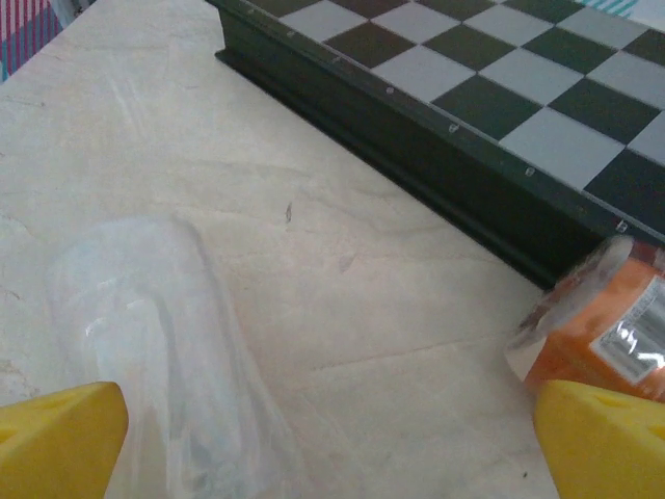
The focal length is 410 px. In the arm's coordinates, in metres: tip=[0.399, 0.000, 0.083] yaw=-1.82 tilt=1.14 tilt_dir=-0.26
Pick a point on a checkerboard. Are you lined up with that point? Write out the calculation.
Checkerboard: at (468, 94)
Spot straight below the gripper: (325, 465)
Offset right in the image ≈ 0.072 m
Offset up in the image ≈ 0.156 m
Image right, in the arm's axes = (cos(yaw), sin(yaw)) = (cos(-1.82), sin(-1.82)) = (-0.247, -0.969)
Image up, in the arm's axes = (-sin(yaw), cos(yaw)) = (0.969, -0.247)
Move = offset right * image right + offset up * image up = 0.072 * (-0.247, -0.969) + 0.156 * (0.969, -0.247) = (0.133, -0.108) m
Target = tip + move = (0.399, 0.000) + (0.133, -0.108) = (0.532, -0.108) m
Length of the move = sqrt(0.133^2 + (-0.108)^2) = 0.171 m
Lined up (within 0.02 m)? 0.171 >= 0.02, so no
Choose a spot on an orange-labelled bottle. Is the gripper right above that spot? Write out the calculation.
Orange-labelled bottle: at (608, 333)
Spot straight below the gripper: (325, 465)
Offset right in the image ≈ 0.074 m
Offset up in the image ≈ 0.019 m
Image right, in the arm's axes = (cos(yaw), sin(yaw)) = (cos(-1.82), sin(-1.82)) = (-0.247, -0.969)
Image up, in the arm's axes = (-sin(yaw), cos(yaw)) = (0.969, -0.247)
Move = offset right * image right + offset up * image up = 0.074 * (-0.247, -0.969) + 0.019 * (0.969, -0.247) = (0.000, -0.076) m
Target = tip + move = (0.399, 0.000) + (0.000, -0.076) = (0.399, -0.076) m
Length of the move = sqrt(0.000^2 + (-0.076)^2) = 0.076 m
Lined up (within 0.02 m)? 0.076 >= 0.02, so no
